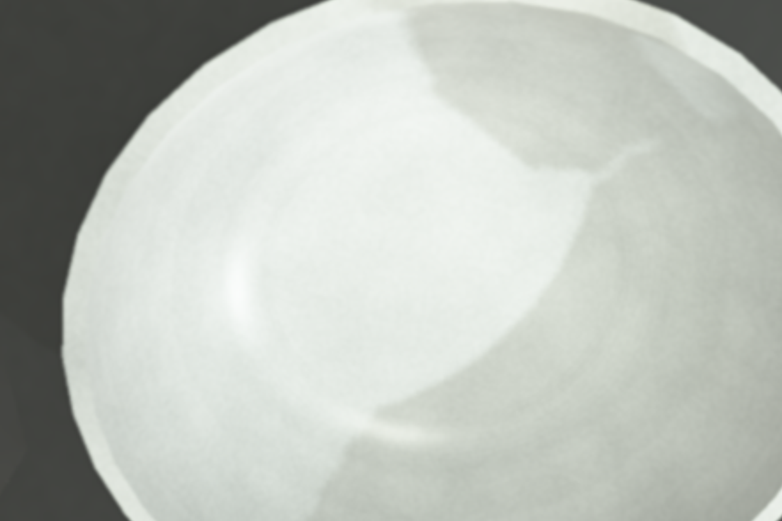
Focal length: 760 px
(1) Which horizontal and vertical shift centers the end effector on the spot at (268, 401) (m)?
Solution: left 0.023 m; down 0.025 m
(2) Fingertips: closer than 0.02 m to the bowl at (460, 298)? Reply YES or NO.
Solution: NO
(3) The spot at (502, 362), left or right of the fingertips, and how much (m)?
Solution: right 0.019 m
